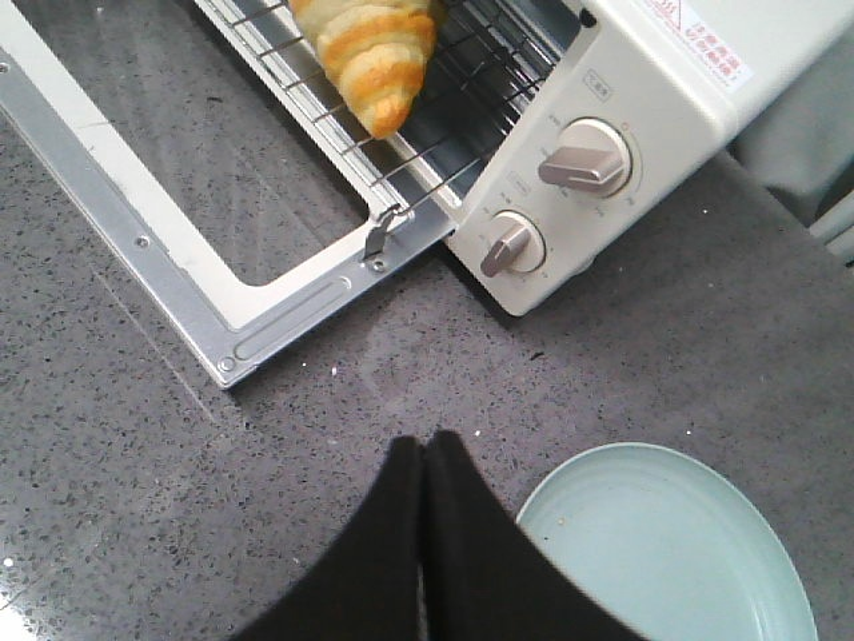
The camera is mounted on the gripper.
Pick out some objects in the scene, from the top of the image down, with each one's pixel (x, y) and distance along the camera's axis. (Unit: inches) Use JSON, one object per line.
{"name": "croissant", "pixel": [376, 54], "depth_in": 12.9}
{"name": "white toaster oven", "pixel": [538, 132], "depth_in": 12.0}
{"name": "light green plate", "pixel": [659, 538], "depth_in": 15.3}

